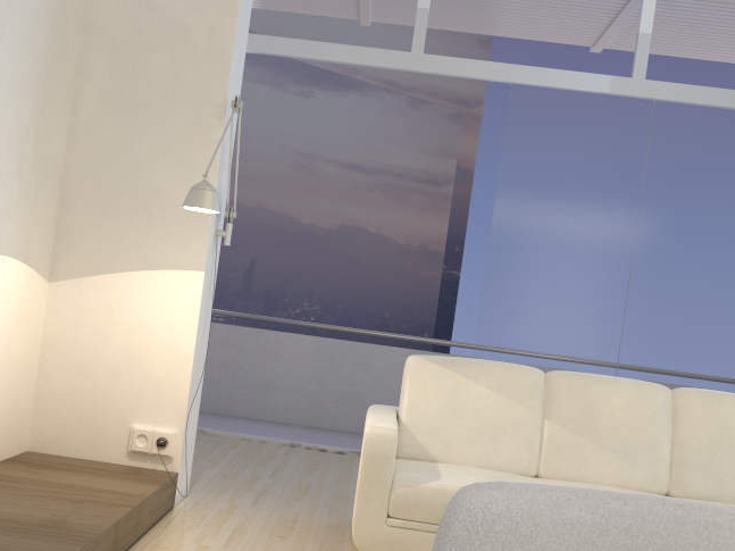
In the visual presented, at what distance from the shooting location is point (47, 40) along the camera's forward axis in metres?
4.19

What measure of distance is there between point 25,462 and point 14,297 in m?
0.72

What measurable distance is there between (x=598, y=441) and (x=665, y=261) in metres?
2.95

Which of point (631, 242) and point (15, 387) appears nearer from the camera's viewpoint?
point (15, 387)

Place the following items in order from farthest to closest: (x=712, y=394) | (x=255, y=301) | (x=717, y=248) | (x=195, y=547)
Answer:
(x=255, y=301) → (x=717, y=248) → (x=712, y=394) → (x=195, y=547)

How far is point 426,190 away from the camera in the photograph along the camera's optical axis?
14.0 m

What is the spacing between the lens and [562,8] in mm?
7864

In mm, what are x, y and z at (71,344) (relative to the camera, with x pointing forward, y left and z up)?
(4541, 1359, -317)

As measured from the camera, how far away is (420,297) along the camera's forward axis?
14.0 metres

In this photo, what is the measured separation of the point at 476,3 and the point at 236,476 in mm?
4324

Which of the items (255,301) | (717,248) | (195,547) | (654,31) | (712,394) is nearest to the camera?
(195,547)

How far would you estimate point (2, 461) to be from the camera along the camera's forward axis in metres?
4.18

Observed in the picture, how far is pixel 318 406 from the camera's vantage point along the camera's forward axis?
8202mm

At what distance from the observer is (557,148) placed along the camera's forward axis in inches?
283

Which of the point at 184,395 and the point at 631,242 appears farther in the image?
the point at 631,242

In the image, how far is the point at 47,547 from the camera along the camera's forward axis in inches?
116

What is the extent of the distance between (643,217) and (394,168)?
22.0 feet

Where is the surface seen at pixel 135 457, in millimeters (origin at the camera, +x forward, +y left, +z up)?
(4515, 1059, -830)

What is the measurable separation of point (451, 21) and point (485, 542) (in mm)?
8012

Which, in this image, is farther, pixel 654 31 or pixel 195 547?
pixel 654 31

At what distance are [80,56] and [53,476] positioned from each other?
1.91m

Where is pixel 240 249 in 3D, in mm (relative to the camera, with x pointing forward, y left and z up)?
(12118, 1536, 313)

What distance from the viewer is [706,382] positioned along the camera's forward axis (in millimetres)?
7102
